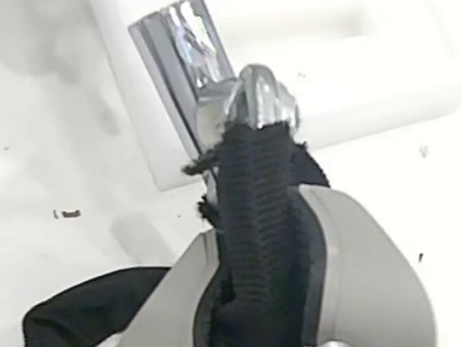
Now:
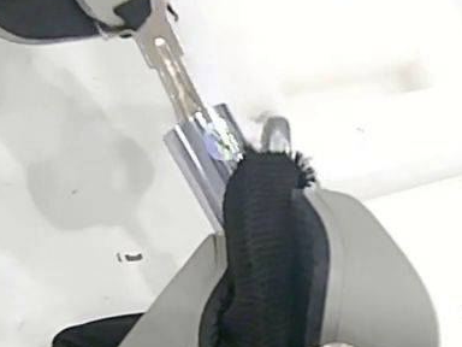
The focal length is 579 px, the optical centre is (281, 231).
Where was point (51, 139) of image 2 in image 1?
out of view
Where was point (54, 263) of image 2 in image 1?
out of view
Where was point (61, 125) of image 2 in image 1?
out of view
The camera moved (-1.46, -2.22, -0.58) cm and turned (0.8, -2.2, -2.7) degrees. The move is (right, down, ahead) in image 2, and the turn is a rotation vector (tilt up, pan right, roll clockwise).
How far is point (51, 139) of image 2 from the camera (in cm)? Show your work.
In image 1: out of view, so can't triangulate
Depth by eye ≈ 28.9 cm
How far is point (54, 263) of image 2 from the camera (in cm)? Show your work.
In image 1: out of view, so can't triangulate
Depth by eye ≈ 27.1 cm
